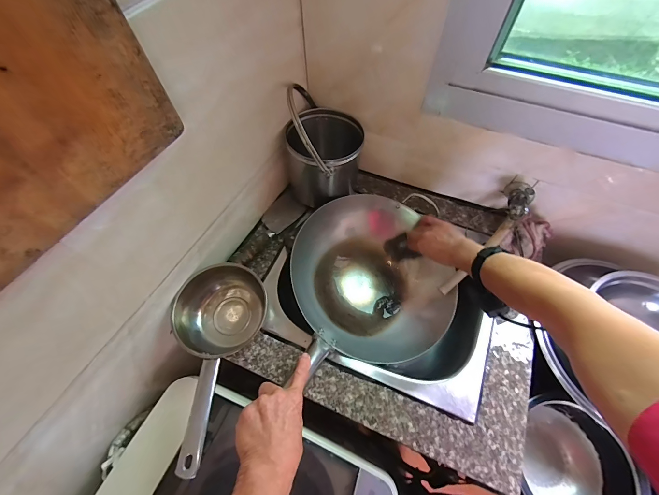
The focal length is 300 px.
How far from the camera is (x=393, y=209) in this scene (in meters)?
0.669

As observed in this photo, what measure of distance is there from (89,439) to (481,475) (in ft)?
1.981

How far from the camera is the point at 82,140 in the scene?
0.876 ft

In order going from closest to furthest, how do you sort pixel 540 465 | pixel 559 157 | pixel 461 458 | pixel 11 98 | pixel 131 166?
pixel 11 98
pixel 131 166
pixel 461 458
pixel 559 157
pixel 540 465

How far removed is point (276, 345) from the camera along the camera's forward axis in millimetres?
534

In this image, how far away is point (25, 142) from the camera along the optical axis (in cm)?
23.4

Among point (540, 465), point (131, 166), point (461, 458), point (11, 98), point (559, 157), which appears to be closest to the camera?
point (11, 98)

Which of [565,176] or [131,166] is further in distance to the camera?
[565,176]

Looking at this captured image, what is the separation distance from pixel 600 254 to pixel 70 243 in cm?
91.7

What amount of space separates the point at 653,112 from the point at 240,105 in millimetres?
588

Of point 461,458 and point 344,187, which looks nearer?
point 461,458

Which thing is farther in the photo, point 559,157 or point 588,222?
point 588,222

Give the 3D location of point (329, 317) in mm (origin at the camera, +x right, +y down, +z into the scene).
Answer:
(0, 141, 603)

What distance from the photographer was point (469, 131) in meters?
0.543

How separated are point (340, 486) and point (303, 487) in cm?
5.8

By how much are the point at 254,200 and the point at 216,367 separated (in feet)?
1.026

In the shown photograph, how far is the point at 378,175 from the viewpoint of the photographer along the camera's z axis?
716mm

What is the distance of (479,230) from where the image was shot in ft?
2.139

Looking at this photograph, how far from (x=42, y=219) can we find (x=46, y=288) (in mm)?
121

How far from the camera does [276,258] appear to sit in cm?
61.6

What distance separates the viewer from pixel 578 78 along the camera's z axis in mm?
450

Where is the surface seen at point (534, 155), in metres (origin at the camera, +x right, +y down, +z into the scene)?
(0.365, -0.163, 0.535)

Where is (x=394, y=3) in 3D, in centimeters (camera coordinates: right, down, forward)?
(9.2, -34.7, 42.8)
